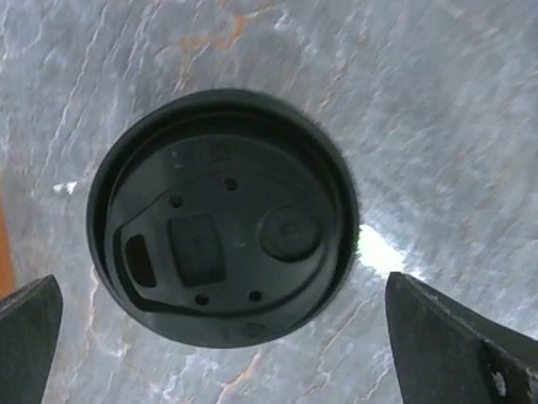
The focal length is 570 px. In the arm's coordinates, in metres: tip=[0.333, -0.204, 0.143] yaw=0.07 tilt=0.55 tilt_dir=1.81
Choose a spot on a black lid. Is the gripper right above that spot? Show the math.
Black lid: at (224, 209)
Where the gripper would land: (231, 247)
Gap right in the image ≈ -0.001 m
Gap up in the image ≈ 0.012 m
Image right, in the arm's axes = (cos(yaw), sin(yaw)) = (cos(0.07), sin(0.07)) = (0.998, 0.070)
Image up, in the arm's axes = (-sin(yaw), cos(yaw)) = (-0.070, 0.998)
Move = gap right × image right + gap up × image up = -0.001 × (0.998, 0.070) + 0.012 × (-0.070, 0.998) = (-0.002, 0.012) m
Target = tip + move = (0.333, -0.204) + (-0.002, 0.012) = (0.331, -0.192) m
Distance to move = √((-0.002)² + 0.012²) = 0.012 m
Lined up (within 0.02 m)? 0.012 < 0.02, so yes
